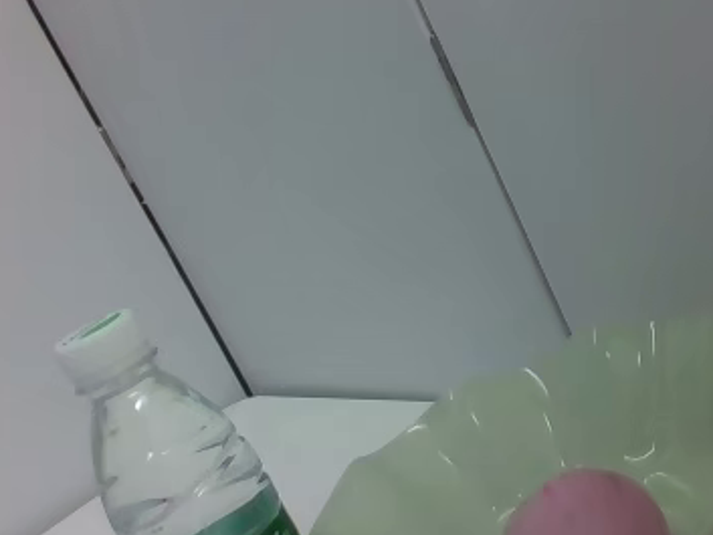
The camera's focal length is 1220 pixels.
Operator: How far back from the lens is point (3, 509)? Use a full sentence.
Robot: Point (3, 509) appears at a camera distance of 86.1 centimetres.
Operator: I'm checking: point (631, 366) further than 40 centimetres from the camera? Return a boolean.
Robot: true
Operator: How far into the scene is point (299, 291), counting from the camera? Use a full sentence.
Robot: The camera sees point (299, 291) at a depth of 81.7 centimetres.
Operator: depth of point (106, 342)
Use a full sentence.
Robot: In this image, the depth of point (106, 342) is roughly 45.4 centimetres.
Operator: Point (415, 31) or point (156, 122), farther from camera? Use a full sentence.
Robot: Comparing point (156, 122) and point (415, 31), the more distant object is point (156, 122).
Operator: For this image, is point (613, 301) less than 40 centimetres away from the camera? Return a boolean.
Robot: false
